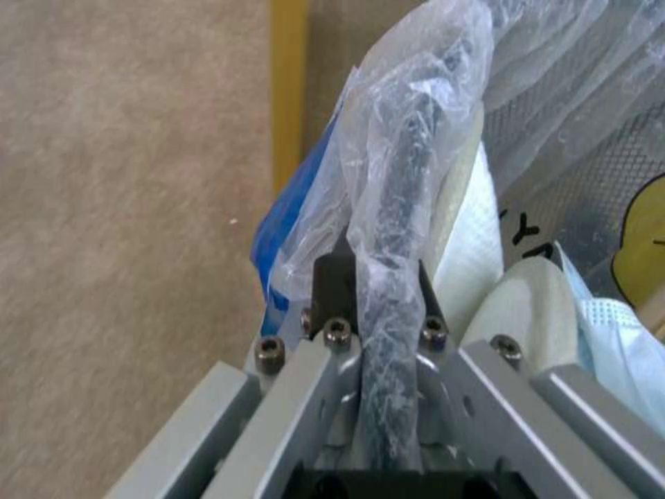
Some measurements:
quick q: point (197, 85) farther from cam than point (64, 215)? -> yes
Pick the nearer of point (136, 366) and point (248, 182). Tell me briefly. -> Between point (136, 366) and point (248, 182), the one that comes first in depth is point (136, 366).
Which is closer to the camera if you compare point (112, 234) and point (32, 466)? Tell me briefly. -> Between point (32, 466) and point (112, 234), the nearer to the camera turns out to be point (32, 466).
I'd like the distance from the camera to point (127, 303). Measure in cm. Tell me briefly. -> Measured from the camera, point (127, 303) is 54.6 cm away.
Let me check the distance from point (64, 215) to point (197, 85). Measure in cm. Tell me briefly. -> The real-world distance between point (64, 215) and point (197, 85) is approximately 32.4 cm.
